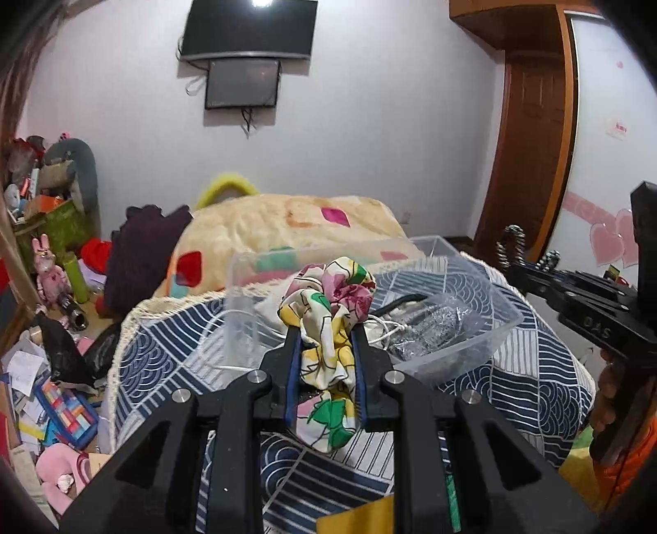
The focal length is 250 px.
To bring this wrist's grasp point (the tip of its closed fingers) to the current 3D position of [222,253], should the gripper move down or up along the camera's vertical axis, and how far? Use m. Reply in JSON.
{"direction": "up", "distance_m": 0.066}

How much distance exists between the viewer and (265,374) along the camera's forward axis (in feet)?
0.256

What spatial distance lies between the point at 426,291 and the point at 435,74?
1.898 m

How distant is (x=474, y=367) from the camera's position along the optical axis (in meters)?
0.214

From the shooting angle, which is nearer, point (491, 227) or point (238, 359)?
point (238, 359)

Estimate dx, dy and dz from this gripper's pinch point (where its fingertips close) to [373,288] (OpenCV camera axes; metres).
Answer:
(0.023, -0.023, 0.000)

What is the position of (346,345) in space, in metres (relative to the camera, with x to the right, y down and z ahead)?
(0.008, 0.034, 0.105)

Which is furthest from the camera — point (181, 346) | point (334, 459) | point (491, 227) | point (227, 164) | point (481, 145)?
point (491, 227)

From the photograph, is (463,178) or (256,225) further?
(463,178)

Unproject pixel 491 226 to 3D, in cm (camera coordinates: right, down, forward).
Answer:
(149.9, -36.5, 196.7)

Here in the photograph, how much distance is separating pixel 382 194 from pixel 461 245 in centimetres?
107.2

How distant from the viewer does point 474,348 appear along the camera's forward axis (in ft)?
0.576

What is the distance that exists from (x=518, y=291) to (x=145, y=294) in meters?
0.779

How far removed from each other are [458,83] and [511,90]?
0.608 m

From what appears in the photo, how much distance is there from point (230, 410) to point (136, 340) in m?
0.261

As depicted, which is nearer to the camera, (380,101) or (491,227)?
(380,101)

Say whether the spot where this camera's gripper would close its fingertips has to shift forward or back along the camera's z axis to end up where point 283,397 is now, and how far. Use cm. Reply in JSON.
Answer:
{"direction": "back", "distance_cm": 5.9}

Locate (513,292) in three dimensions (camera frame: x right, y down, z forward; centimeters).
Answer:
(29.1, 4.1, 32.0)

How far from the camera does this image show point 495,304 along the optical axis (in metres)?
0.218

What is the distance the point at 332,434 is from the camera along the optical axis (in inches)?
3.22

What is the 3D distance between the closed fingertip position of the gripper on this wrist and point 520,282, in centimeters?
14.9

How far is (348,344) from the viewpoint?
0.105 metres

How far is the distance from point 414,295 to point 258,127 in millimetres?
1389

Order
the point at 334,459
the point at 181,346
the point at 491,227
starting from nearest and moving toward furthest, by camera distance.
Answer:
the point at 334,459 → the point at 181,346 → the point at 491,227

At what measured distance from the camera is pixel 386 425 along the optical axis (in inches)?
2.57

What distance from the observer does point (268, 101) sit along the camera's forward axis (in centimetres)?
113.3

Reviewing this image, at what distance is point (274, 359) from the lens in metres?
0.091
